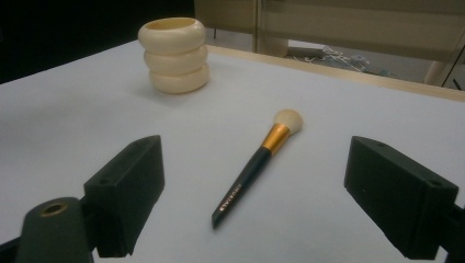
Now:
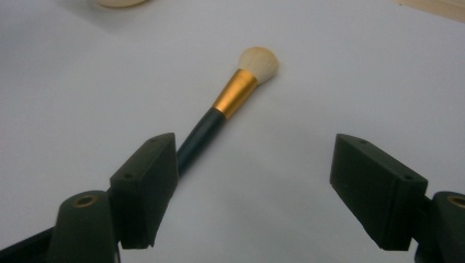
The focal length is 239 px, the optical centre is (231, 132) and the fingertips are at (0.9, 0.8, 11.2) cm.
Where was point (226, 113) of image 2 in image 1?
[272, 150]
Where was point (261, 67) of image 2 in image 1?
[291, 122]
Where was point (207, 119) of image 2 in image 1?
[258, 154]
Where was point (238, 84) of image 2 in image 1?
[277, 132]
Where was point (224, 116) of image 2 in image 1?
[270, 152]
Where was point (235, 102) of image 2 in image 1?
[276, 144]
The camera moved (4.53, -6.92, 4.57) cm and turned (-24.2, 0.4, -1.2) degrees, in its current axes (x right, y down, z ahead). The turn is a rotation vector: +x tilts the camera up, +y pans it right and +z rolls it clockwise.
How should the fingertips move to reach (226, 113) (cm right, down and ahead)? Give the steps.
Same point in image 1: (272, 150)
Lens distortion: small
Corrected for the turn = (272, 150) rotated by (24.2, -0.4, 1.2) degrees = (273, 46)
Shift in y = 46 - 113 = -67 px
Pixels from centre = 46 - 132 = -86 px
Depth = (focal length * move down - pixels from centre * move ahead) / shift = (239 * (-6.92) - (-86) * 4.57) / (-67) = (-1653.88 - (-393.02)) / (-67) = -1260.86 / (-67) = 18.8 cm
Right of the camera = (x - centre x) * depth / focal length = (226 - 231) * 18.8 / 239 = -0.4 cm
Down from the camera = (y - centre y) * depth / focal length = (113 - 132) * 18.8 / 239 = -1.5 cm
Offset = (right, down, depth) - fingertips = (-0.4, -1.5, 18.8) - (0.9, 0.8, 11.2) = (-1.3, -2.3, 7.6) cm
Between the fingers? no
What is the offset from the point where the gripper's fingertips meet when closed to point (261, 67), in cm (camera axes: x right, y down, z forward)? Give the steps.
Same point in image 1: (291, 122)
Lens distortion: small
Corrected for the turn = (291, 122) rotated by (24.2, -0.4, 1.2) degrees = (297, 14)
Shift in y = 14 - 67 = -53 px
Pixels from centre = 14 - 132 = -118 px
Depth = (focal length * move down - pixels from centre * move ahead) / shift = (239 * (-6.92) - (-118) * 4.57) / (-53) = (-1653.88 - (-539.26)) / (-53) = -1114.62 / (-53) = 21.0 cm
Right of the camera = (x - centre x) * depth / focal length = (261 - 231) * 21.0 / 239 = 2.6 cm
Down from the camera = (y - centre y) * depth / focal length = (67 - 132) * 21.0 / 239 = -5.7 cm
Offset = (right, down, depth) - fingertips = (2.6, -5.7, 21.0) - (0.9, 0.8, 11.2) = (1.7, -6.5, 9.8) cm
Between the fingers? no
